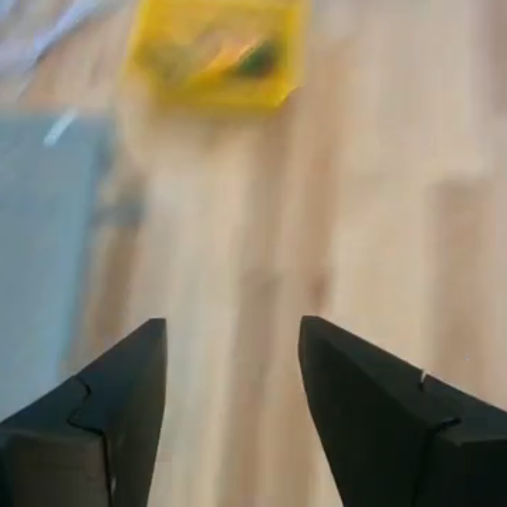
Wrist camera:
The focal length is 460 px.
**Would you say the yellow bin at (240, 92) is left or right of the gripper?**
right

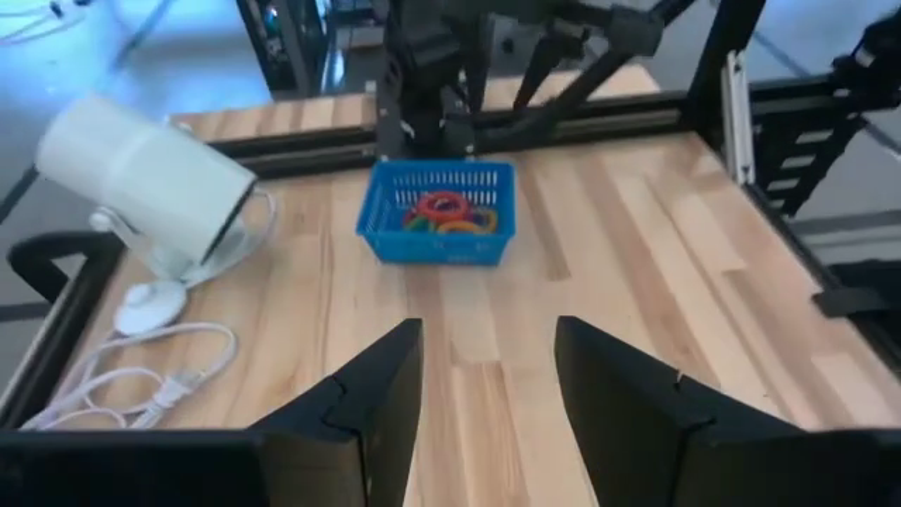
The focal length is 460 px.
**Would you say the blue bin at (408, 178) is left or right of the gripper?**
left

